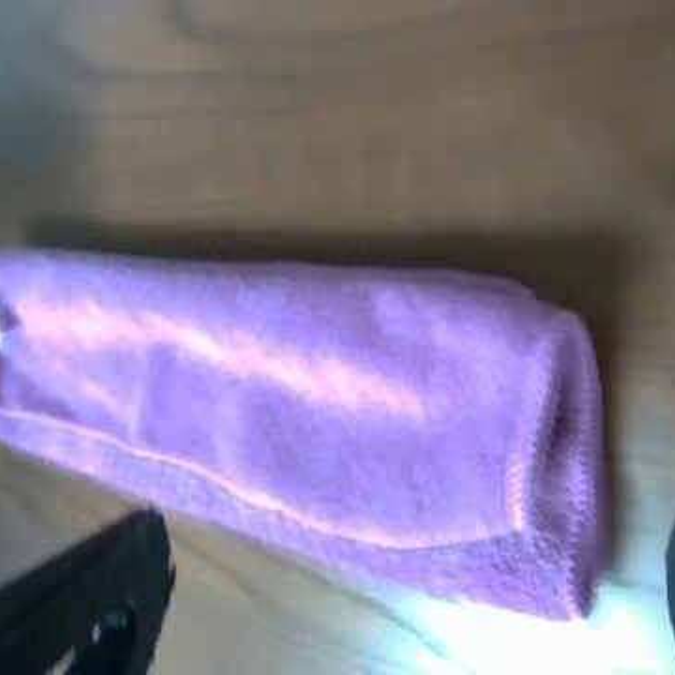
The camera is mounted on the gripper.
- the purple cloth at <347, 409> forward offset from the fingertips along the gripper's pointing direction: 8.3 centimeters
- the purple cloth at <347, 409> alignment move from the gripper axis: left by 1.9 centimeters / down by 2.4 centimeters
